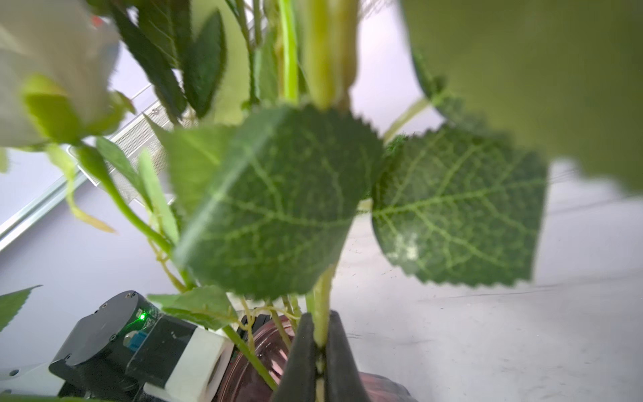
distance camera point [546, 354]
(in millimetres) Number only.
235
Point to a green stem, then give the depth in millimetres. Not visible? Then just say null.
[321, 296], 79 mm
